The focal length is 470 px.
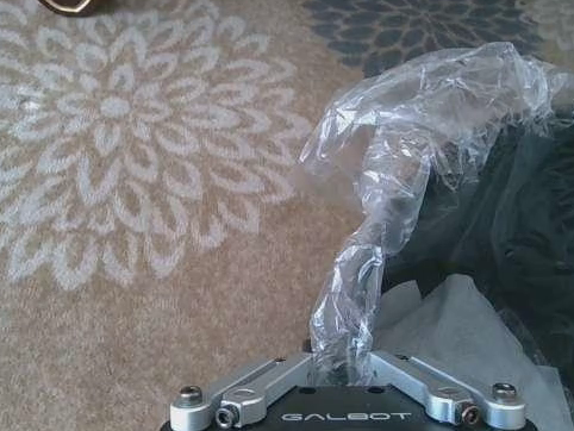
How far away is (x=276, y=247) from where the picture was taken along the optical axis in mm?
490

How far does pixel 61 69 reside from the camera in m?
0.56

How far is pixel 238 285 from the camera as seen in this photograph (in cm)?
46.4

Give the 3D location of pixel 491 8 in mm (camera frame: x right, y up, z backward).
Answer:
(326, 329, -746)

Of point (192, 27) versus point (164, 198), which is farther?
point (192, 27)

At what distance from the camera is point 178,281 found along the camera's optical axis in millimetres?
458

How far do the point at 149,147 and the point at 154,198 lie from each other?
0.217ft

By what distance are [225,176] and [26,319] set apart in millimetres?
236

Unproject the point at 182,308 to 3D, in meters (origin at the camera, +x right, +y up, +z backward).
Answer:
(-0.098, -0.089, -0.445)

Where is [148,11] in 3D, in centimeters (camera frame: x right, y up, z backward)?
(-18.1, 26.7, -63.3)

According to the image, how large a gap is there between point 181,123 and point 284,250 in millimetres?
195

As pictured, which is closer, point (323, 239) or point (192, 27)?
point (323, 239)

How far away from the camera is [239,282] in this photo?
0.47 m

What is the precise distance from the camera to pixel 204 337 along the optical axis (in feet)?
1.42

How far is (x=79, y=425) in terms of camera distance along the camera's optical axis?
1.263ft

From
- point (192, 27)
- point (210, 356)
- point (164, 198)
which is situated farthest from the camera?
point (192, 27)

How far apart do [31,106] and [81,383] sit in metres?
0.31

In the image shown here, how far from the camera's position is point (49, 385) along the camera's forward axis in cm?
39.7

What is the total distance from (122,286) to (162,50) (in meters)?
0.31

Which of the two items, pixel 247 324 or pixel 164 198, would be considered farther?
pixel 164 198

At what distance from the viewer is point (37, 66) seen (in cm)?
56.3

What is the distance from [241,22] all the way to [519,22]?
0.44m

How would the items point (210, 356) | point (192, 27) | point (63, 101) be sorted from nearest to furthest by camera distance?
point (210, 356) → point (63, 101) → point (192, 27)
